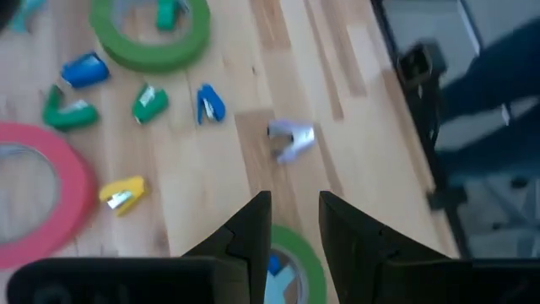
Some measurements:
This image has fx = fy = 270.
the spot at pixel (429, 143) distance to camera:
0.359 m
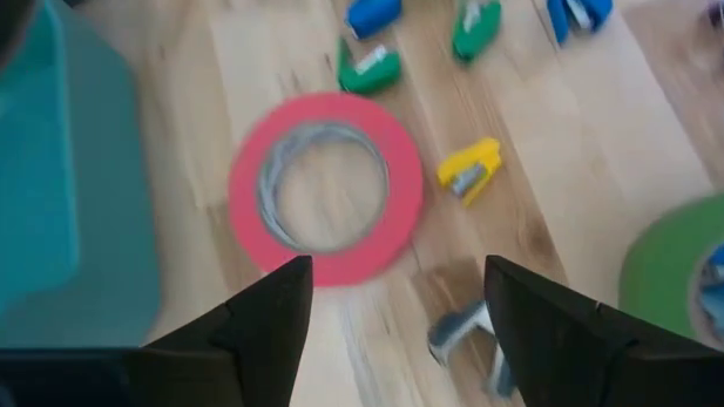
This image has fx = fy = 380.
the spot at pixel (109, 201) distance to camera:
0.225 m
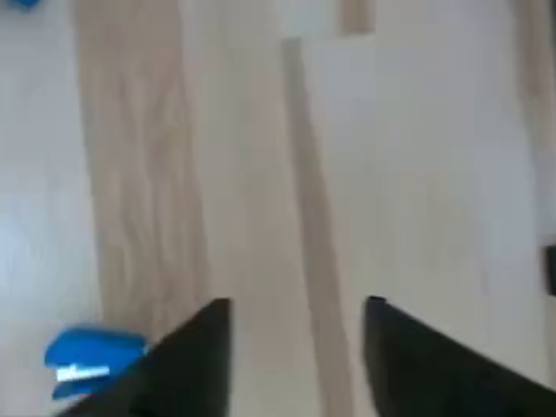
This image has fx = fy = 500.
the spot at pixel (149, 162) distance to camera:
0.216 m
